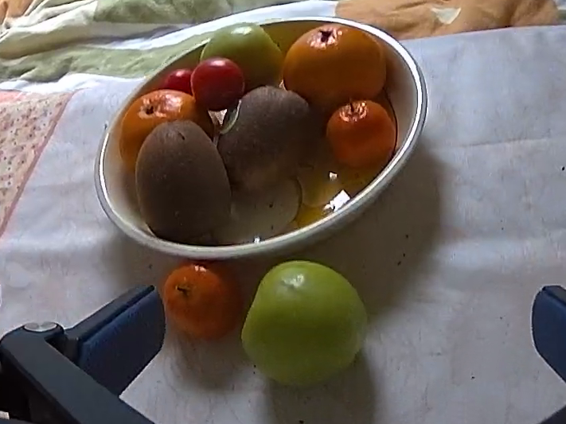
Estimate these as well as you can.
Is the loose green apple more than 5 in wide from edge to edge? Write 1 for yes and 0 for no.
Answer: 0
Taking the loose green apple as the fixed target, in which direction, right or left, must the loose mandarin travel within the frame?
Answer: right
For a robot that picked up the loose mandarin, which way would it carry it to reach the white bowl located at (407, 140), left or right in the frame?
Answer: right
